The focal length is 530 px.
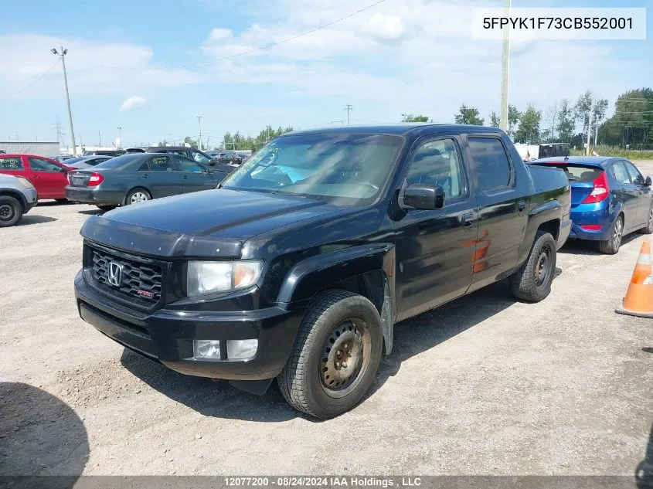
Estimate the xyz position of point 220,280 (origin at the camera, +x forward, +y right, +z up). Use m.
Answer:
(3.05, -0.60, -0.20)

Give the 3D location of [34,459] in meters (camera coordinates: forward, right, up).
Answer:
(3.08, -1.68, -1.24)

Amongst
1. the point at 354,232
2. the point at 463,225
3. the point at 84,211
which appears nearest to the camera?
the point at 354,232

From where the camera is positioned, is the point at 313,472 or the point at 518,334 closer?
the point at 313,472

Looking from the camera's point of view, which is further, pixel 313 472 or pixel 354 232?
pixel 354 232

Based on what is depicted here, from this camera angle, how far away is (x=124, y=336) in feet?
10.9

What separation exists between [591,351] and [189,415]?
342cm

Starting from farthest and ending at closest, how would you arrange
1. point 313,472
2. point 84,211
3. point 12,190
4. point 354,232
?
point 84,211 > point 12,190 > point 354,232 > point 313,472

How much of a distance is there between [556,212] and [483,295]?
126cm

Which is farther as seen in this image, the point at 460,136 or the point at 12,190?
the point at 12,190

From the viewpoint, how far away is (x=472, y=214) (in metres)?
4.59

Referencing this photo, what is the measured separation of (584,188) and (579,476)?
21.6ft

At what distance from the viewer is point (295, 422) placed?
3502 millimetres

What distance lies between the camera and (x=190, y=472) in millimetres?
2967

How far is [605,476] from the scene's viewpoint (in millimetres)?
2920

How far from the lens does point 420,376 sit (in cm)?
416

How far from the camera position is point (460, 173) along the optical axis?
4668mm

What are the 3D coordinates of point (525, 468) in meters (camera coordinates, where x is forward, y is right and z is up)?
(2.99, 1.11, -1.26)

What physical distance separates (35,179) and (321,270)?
14.7m

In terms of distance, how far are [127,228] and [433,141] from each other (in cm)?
251

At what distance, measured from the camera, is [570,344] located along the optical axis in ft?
15.9

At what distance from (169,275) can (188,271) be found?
0.11 metres

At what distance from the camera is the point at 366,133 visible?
4.40m
